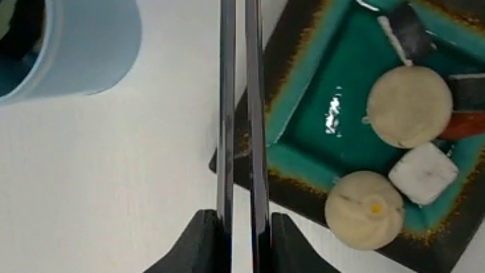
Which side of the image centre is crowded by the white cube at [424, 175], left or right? Right
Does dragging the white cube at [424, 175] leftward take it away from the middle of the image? No
